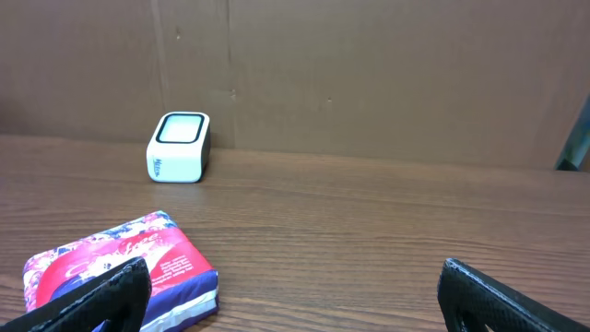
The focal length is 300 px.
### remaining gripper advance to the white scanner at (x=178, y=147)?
0.387 metres or so.

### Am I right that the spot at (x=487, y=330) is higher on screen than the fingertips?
No.

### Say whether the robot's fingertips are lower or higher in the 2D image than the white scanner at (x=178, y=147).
The robot's fingertips are lower in the 2D image.

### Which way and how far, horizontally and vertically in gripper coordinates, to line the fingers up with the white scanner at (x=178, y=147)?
Move 0.191 metres left and 0.107 metres down.

